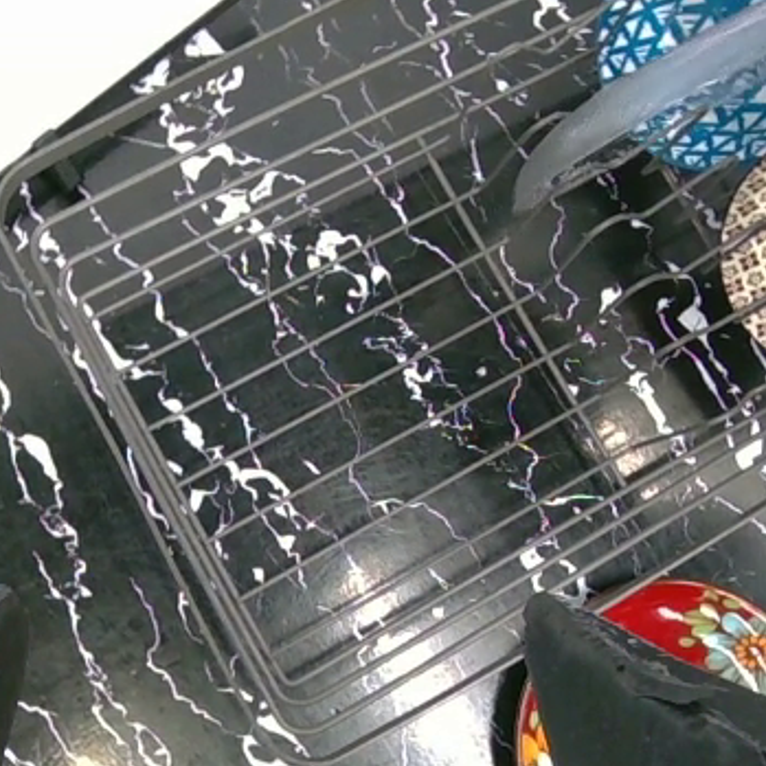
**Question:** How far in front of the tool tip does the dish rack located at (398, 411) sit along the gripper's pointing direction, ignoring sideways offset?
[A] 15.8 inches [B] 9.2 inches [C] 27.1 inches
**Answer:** B

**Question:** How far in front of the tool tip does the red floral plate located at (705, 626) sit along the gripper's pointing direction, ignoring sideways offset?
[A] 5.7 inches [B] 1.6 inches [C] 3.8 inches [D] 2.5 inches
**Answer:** A

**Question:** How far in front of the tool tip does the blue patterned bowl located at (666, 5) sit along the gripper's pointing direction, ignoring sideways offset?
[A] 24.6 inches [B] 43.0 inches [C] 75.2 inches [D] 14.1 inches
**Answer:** D

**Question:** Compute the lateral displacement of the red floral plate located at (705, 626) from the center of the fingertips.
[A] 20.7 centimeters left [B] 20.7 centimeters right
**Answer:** B

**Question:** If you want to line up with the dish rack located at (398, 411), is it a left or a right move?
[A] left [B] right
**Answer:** B

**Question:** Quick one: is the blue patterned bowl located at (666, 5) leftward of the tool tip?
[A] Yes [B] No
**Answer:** B

